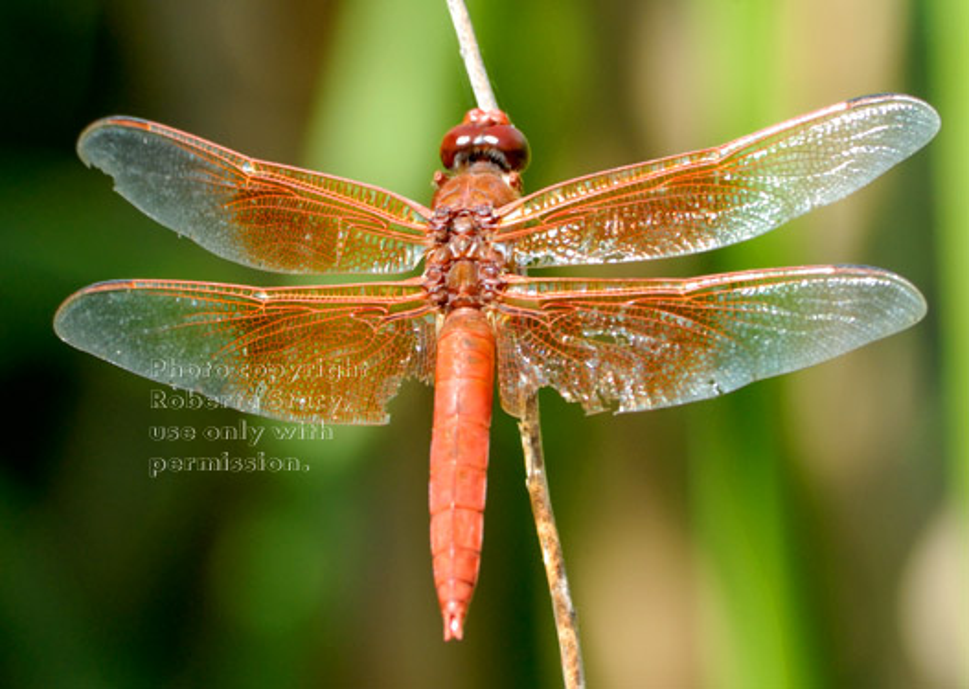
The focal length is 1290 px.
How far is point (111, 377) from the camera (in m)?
0.164
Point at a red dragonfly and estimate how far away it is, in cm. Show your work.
Position in the image: (490, 287)
Endpoints: (56, 316), (901, 280)
Span in pixels = √((901 − 56)² + (316 − 280)²) = 846 px
True span ≈ 8.2 cm
Depth = focal length × true span / span in pixels = 1290 × 8.2 / 846 = 12.5 cm
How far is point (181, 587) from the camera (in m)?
0.159
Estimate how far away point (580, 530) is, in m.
0.157
